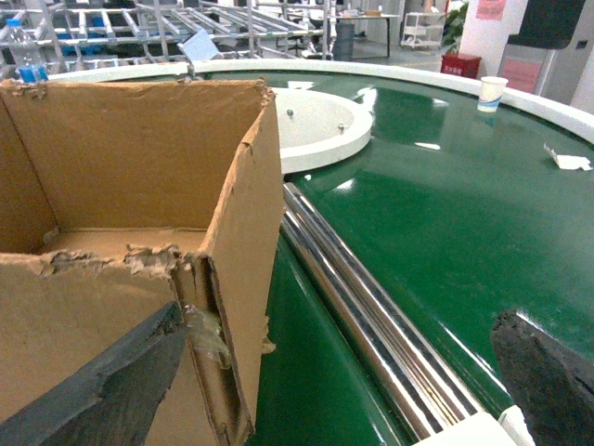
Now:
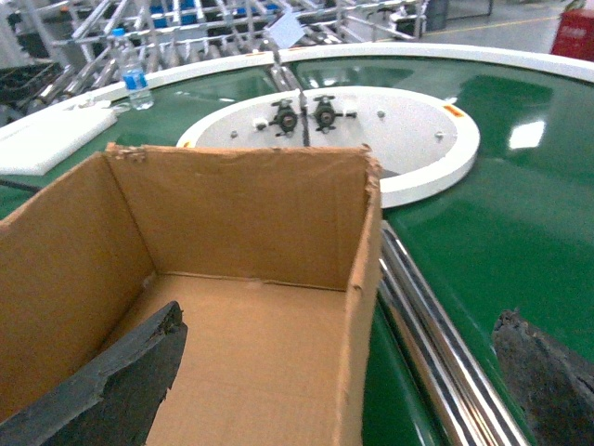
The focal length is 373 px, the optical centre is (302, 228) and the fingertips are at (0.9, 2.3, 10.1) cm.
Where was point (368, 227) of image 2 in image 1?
[260, 117]
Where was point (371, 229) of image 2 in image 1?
[263, 119]
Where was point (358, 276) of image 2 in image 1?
[248, 137]
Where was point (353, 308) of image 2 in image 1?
[240, 161]
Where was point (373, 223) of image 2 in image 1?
[266, 117]
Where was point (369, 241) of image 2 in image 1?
[261, 124]
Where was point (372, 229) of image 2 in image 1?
[264, 120]
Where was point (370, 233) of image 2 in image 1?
[262, 120]
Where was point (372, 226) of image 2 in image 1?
[264, 118]
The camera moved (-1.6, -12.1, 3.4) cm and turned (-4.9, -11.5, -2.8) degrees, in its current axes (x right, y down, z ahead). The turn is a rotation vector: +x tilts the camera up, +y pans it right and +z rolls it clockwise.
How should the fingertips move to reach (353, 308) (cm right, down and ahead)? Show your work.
In image 1: (240, 161)
Lens distortion: small
With the camera's turn undone = (240, 161) rotated by (4.9, 11.5, 2.8) degrees = (319, 127)
Shift in y = 127 - 308 = -181 px
Pixels from centre = 127 - 228 = -101 px
Depth = (focal length · move down - pixels from centre · move ahead) / shift = (373 · (-12.1) - (-101) · 3.4) / (-181) = (-4513.3 - (-343.4)) / (-181) = -4169.9 / (-181) = 23.0 cm
Right of the camera = (x - centre x) · depth / focal length = (353 - 302) · 23.0 / 373 = 3.1 cm
Down from the camera = (y - centre y) · depth / focal length = (308 - 228) · 23.0 / 373 = 4.9 cm
From the fingertips = (right, down, depth) - fingertips = (3.1, 4.9, 23.0) - (0.9, 2.3, 10.1) = (2.2, 2.6, 12.9) cm
Between the fingers? no
